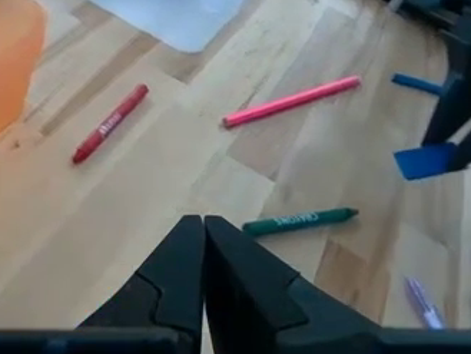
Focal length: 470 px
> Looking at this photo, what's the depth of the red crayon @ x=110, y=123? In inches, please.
11 inches
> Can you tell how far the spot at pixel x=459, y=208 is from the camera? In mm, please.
361 millimeters
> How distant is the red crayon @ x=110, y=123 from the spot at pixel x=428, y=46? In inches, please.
15 inches
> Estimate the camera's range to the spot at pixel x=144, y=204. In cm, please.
26 centimeters
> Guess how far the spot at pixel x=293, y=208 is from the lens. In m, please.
0.30 meters
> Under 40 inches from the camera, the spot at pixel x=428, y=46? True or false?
True
